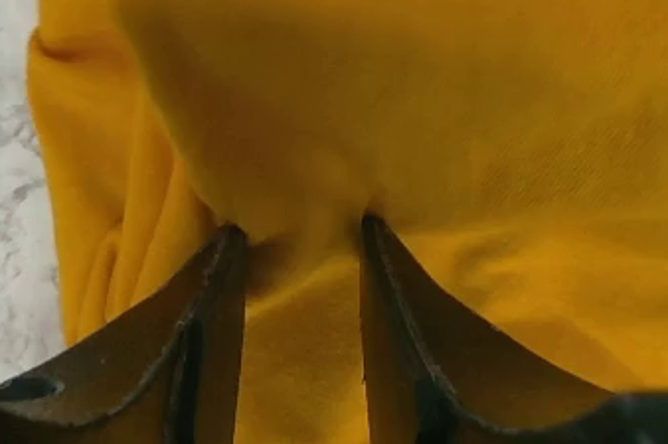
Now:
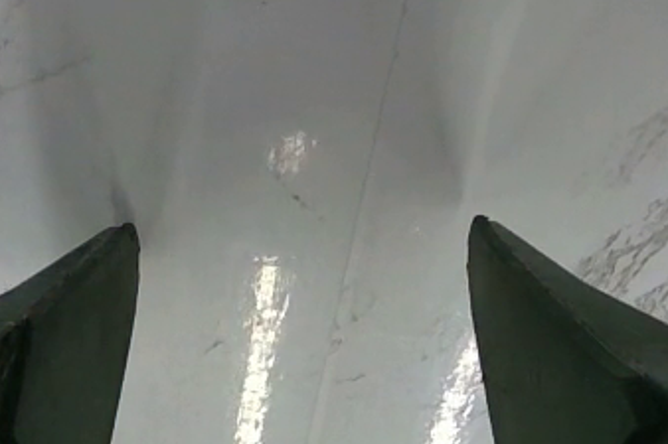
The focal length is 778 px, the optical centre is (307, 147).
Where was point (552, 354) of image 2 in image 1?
on the gripper
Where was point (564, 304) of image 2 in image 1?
on the gripper
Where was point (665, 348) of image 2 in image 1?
on the gripper
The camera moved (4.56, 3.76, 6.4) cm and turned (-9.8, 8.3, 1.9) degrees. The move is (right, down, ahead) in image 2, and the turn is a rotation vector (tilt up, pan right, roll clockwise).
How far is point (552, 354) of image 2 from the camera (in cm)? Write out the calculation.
Match in image 1: it moves with the camera, so can't triangulate
Estimated depth ≈ 10.1 cm
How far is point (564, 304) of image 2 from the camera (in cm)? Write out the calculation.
Match in image 1: it moves with the camera, so can't triangulate
Estimated depth ≈ 10.3 cm
